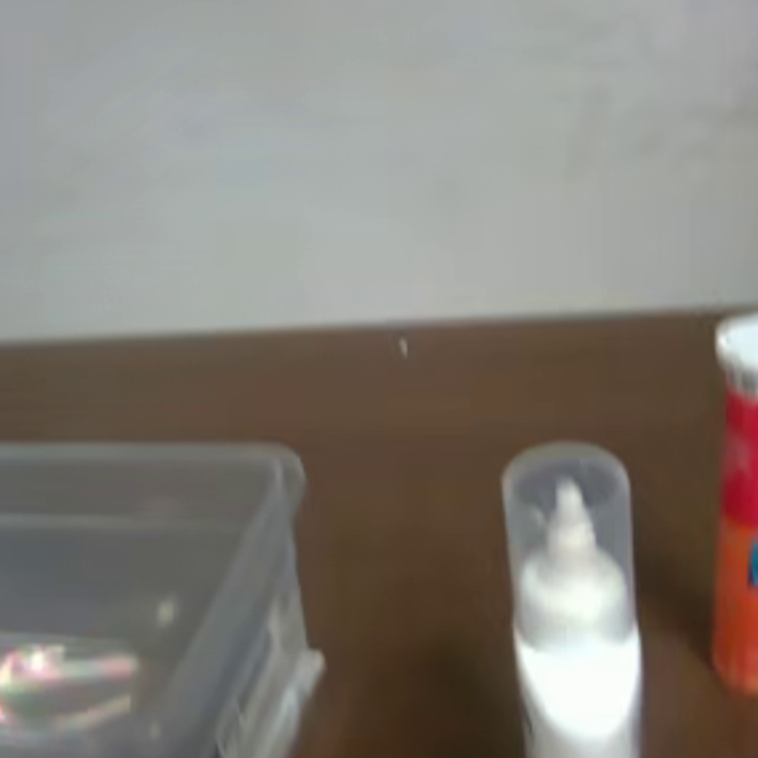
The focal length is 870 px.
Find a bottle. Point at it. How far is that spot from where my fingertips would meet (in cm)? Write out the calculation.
Where the fingertips would meet: at (376, 654), depth ≈ 9.5 cm
Bottle: at (565, 477), depth ≈ 21.1 cm
Forward = object depth − fingertip depth = 21.1 − 9.5 = 11.6 cm
Right of the fingertips ≈ 4.6 cm
Down from the fingertips ≈ 0.0 cm
Total distance = √(forward² + right² + down²) = √(11.6² + 4.6² + 0.0²) = 12.5 cm
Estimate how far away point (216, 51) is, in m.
0.601
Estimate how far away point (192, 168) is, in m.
0.640
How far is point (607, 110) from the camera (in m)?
0.577
